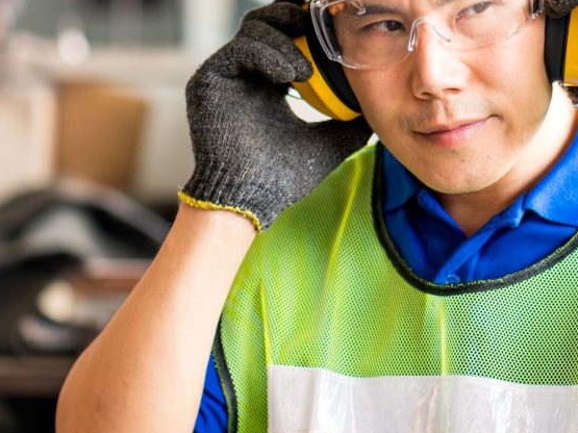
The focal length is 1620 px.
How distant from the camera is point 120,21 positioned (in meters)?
5.54

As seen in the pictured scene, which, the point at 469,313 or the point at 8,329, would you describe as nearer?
the point at 469,313

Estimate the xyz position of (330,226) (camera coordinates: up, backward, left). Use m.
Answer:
(-0.01, -1.84, -0.05)

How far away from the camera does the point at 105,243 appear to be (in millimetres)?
3677

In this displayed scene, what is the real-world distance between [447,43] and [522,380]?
36cm

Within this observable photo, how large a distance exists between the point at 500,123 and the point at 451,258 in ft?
0.56

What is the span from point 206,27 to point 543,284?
388 centimetres

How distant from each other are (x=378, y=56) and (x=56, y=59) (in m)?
2.69

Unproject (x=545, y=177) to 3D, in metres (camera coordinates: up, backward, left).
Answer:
(0.04, -1.75, -0.28)

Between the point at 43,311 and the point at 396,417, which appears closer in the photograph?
the point at 396,417

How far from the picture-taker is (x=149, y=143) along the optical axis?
4285mm

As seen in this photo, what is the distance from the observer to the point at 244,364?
1779 millimetres

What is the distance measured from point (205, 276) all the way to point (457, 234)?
0.99ft

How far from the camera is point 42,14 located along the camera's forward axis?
5881mm

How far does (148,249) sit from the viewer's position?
3.68m

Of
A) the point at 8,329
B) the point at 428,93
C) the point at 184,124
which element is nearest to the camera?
the point at 428,93

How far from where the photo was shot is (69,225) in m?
3.64

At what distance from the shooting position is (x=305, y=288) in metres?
1.80

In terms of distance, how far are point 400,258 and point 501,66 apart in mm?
255

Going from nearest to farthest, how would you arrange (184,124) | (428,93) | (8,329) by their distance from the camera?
(428,93) < (8,329) < (184,124)

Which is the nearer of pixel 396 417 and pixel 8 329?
pixel 396 417

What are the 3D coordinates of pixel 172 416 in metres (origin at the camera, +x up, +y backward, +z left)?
(-0.21, -1.68, 0.12)

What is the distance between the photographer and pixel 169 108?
426 cm
